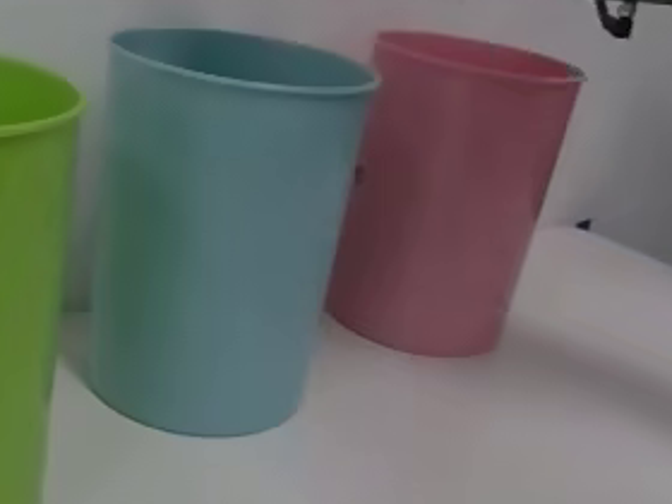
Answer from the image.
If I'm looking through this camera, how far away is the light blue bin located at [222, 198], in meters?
0.474 m.

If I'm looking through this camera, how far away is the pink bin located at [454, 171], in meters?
0.614 m.

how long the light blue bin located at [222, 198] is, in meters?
0.249 m.

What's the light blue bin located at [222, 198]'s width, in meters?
0.129 m.

